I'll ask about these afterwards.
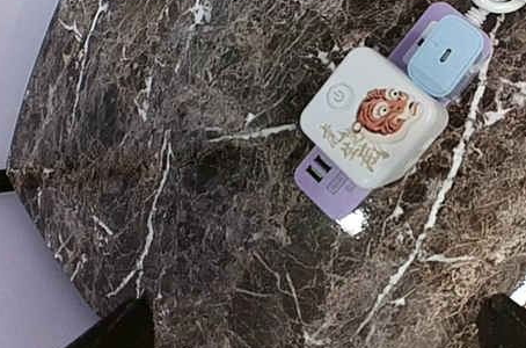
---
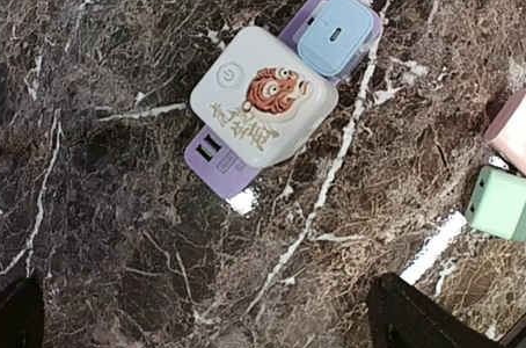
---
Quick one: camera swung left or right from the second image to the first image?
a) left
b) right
a)
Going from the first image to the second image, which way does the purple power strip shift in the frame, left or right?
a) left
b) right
a)
